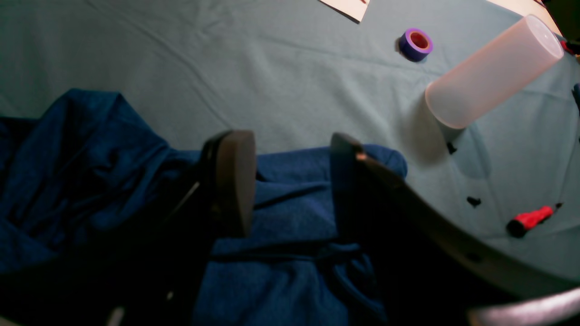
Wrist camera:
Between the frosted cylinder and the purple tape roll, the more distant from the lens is the purple tape roll.
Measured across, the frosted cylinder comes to 6.9 cm.
